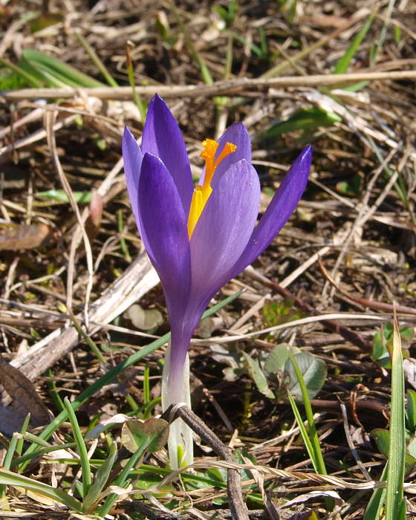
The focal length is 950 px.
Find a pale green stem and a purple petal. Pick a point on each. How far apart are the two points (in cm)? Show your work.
Pale green stem: at (178, 426), depth ≈ 25.4 cm
Purple petal: at (165, 232), depth ≈ 22.4 cm
Gap in the image plane ≈ 5.1 cm
Depth gap = 25.4 − 22.4 = 3.0 cm
Distance = √(gap in the image plane² + depth gap²) = √(5.1² + 3.0²) = 5.9 cm
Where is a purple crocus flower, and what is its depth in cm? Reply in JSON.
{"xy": [200, 220], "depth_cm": 22.9}
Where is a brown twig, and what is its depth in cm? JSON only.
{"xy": [313, 311], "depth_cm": 31.3}
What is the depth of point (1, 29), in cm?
46.8
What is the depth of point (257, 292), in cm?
33.5
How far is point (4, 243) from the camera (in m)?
0.334
